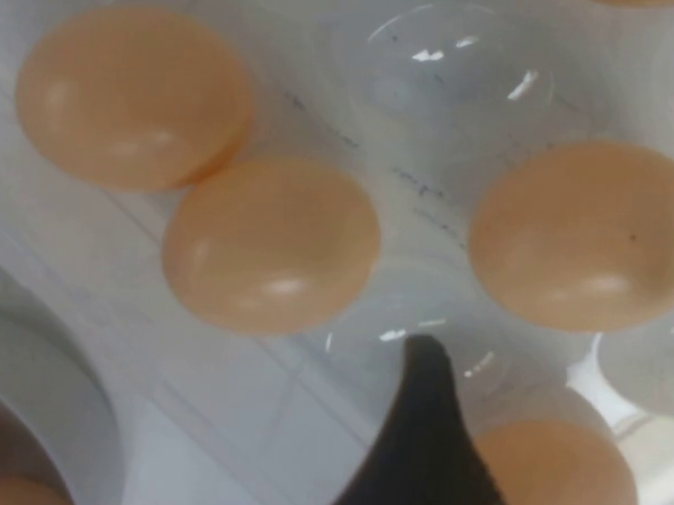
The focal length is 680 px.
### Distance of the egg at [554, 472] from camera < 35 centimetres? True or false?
True.

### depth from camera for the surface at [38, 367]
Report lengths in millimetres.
201 millimetres.

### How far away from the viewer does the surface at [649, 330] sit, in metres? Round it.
0.19 metres.

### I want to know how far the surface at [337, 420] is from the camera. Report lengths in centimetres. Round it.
21 centimetres.

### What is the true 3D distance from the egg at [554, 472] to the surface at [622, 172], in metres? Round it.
0.08 metres.

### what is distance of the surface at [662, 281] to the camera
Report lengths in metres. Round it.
0.15 metres.

